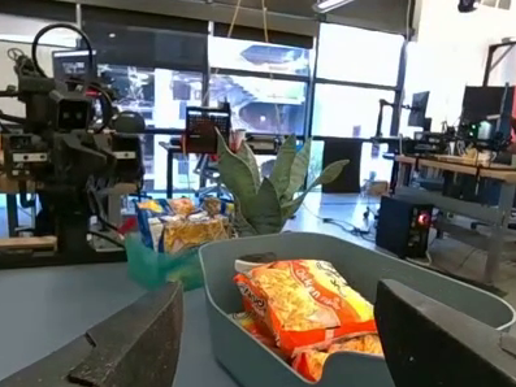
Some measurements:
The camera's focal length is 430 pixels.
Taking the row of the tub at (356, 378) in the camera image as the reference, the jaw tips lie above it.
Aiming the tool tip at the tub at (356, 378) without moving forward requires 5.4 cm right and 11.7 cm down.
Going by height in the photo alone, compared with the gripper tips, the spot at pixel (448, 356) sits lower.
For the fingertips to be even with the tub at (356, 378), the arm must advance 11.4 cm.
